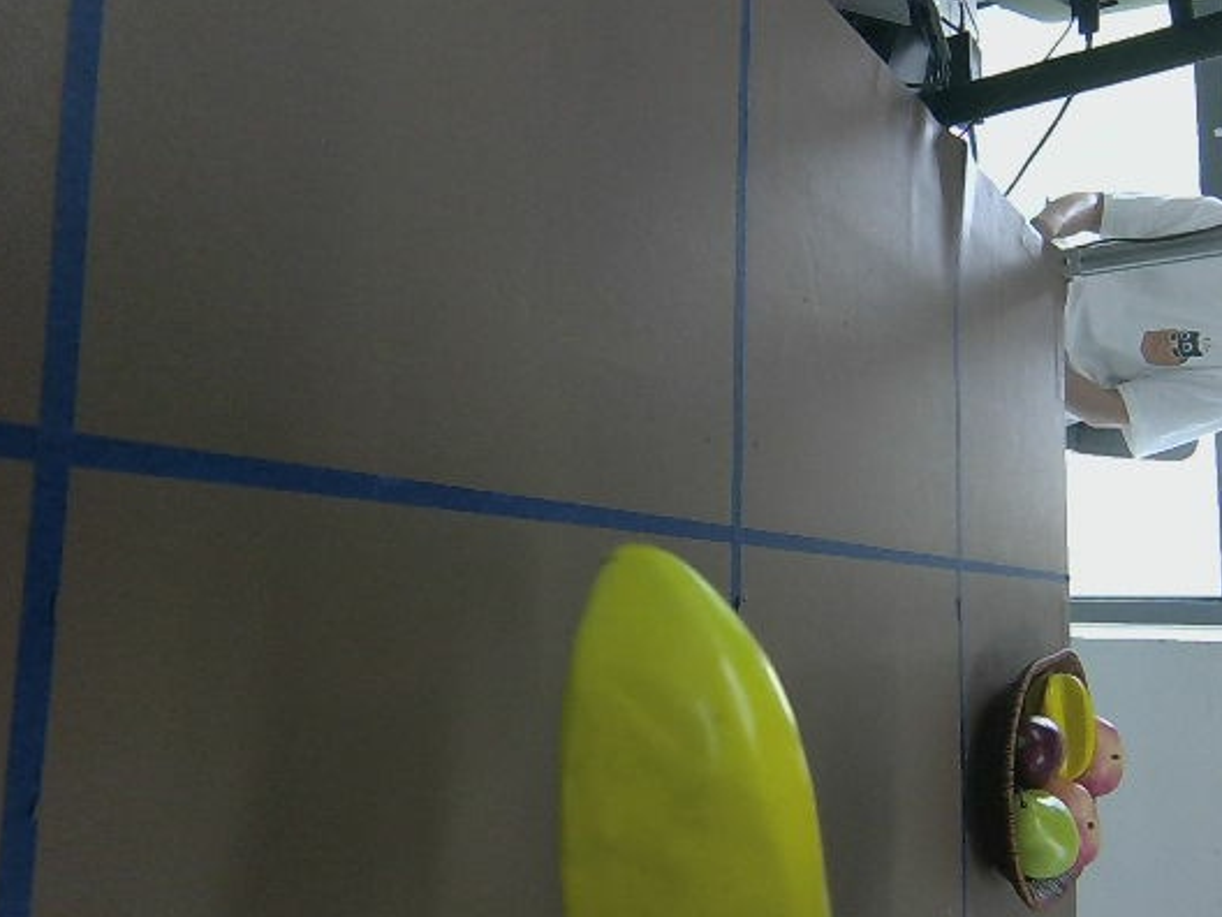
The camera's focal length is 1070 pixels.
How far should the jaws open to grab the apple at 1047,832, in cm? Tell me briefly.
The breadth of the apple at 1047,832 is about 5.3 cm.

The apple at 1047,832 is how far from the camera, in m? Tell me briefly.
From where the picture was taken, the apple at 1047,832 is about 0.928 m away.

